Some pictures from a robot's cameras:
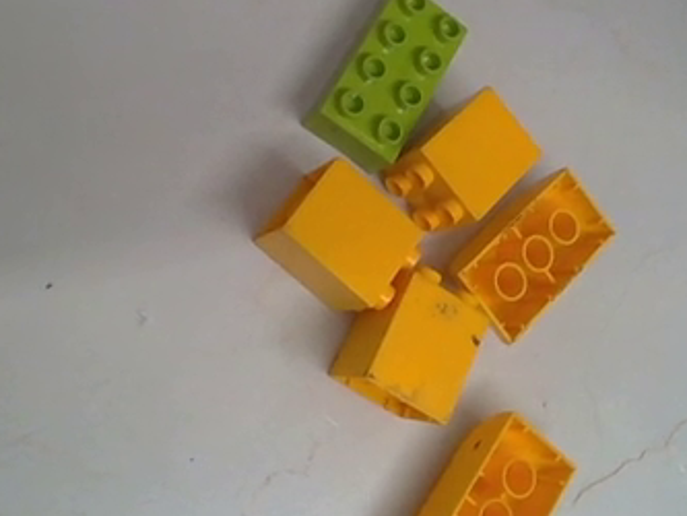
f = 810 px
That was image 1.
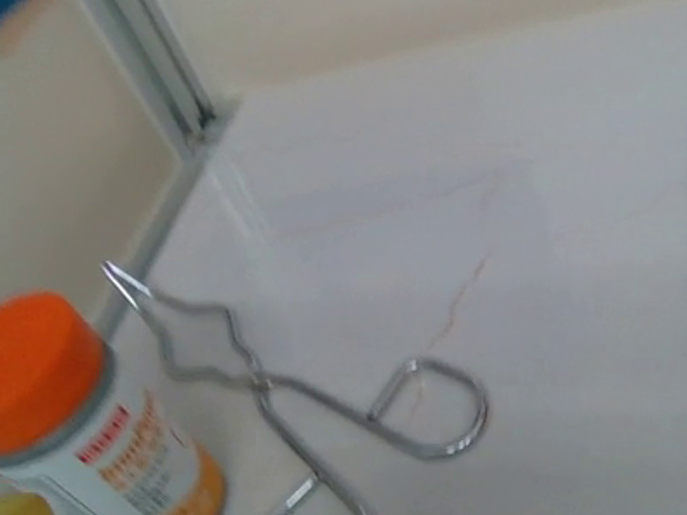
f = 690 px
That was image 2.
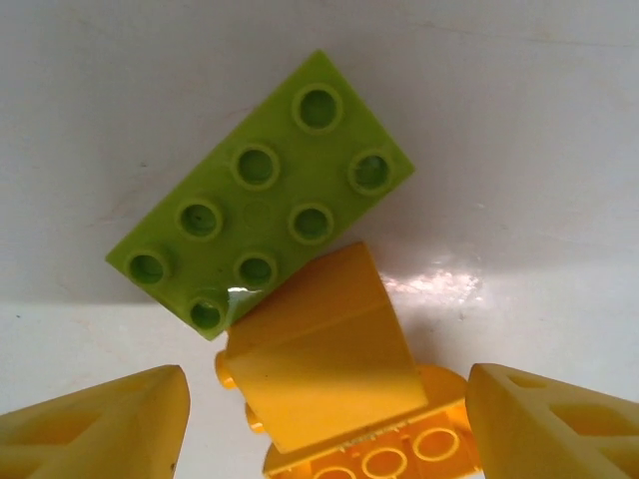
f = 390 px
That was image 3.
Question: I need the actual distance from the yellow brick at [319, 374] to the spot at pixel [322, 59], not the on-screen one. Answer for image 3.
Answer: 0.065 m

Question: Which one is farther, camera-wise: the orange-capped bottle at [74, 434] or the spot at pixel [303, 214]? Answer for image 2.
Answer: the spot at pixel [303, 214]

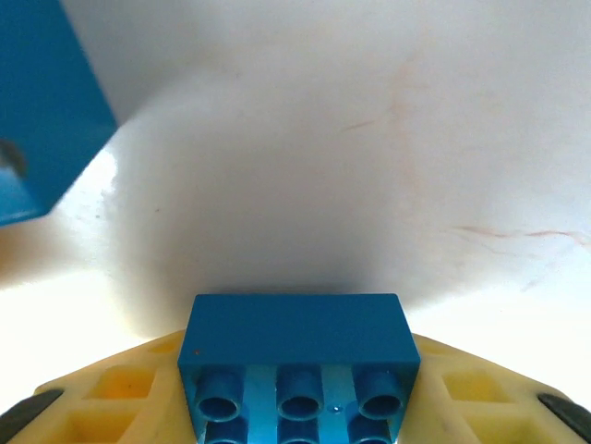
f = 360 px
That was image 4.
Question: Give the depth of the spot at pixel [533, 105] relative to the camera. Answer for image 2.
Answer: 0.408 m

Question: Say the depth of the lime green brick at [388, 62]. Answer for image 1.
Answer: 0.283 m

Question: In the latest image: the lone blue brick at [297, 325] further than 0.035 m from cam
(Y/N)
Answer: Y

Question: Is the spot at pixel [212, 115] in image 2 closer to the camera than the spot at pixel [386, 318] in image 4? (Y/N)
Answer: N

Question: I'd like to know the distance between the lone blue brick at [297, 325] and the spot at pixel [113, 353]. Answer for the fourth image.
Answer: 0.054 m

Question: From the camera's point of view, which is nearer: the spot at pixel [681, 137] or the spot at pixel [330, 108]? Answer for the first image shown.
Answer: the spot at pixel [330, 108]

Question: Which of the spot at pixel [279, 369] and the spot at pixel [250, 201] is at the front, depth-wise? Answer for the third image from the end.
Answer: the spot at pixel [279, 369]

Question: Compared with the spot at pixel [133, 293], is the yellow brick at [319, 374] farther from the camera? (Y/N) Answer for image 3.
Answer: N

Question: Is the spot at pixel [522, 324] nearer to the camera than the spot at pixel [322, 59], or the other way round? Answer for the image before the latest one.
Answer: the spot at pixel [322, 59]

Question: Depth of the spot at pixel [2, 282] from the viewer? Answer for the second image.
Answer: 0.414 m

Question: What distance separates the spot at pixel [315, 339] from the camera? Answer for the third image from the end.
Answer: 0.330 m

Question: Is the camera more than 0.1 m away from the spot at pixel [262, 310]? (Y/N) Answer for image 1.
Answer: Y

